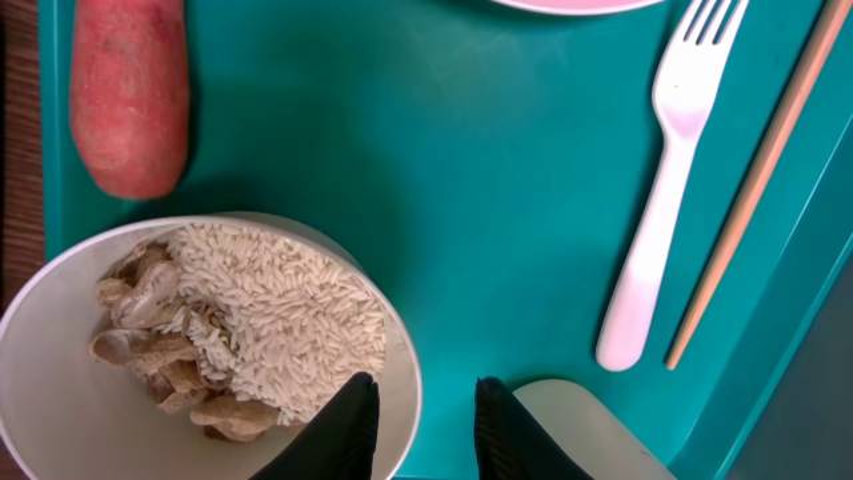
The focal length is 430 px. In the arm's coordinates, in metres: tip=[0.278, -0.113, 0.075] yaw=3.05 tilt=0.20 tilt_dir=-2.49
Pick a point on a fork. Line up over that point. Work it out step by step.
Fork: pixel (695, 59)
Spot straight below the gripper: (394, 263)
Error right in the image ≈ 0.107 m
Error up in the image ≈ 0.076 m
Image right, in the arm's axes = (cos(yaw), sin(yaw)) = (cos(3.05), sin(3.05)) = (-0.996, 0.091)
Image up, in the arm's axes = (-sin(yaw), cos(yaw)) = (-0.091, -0.996)
Move = error right × image right + error up × image up = 0.107 × (-0.996, 0.091) + 0.076 × (-0.091, -0.996) = (-0.113, -0.066) m
New position = tip + move = (0.278, -0.113) + (-0.113, -0.066) = (0.165, -0.179) m
Distance to move = √((-0.113)² + (-0.066)²) = 0.131 m
Lined up to begin with (within 0.02 m)? 0.131 ≥ 0.02, so no
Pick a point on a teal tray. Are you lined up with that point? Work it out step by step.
Teal tray: pixel (433, 126)
Spot straight below the gripper: (394, 263)
Error right in the image ≈ 0.014 m
Error up in the image ≈ 0.053 m
Image right, in the arm's axes = (cos(yaw), sin(yaw)) = (cos(3.05), sin(3.05)) = (-0.996, 0.091)
Image up, in the arm's axes = (-sin(yaw), cos(yaw)) = (-0.091, -0.996)
Move = error right × image right + error up × image up = 0.014 × (-0.996, 0.091) + 0.053 × (-0.091, -0.996) = (-0.019, -0.052) m
New position = tip + move = (0.278, -0.113) + (-0.019, -0.052) = (0.259, -0.165) m
Distance to move = √((-0.019)² + (-0.052)²) = 0.055 m
Lined up (within 0.02 m)? 0.055 ≥ 0.02, so no
